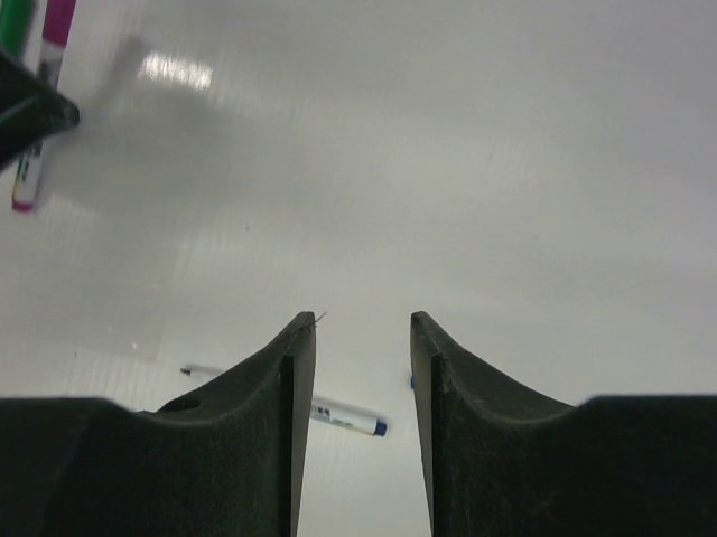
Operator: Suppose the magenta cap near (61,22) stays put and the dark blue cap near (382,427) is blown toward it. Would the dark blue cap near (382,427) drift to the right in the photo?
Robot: no
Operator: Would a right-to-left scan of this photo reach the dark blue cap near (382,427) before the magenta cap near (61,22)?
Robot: yes
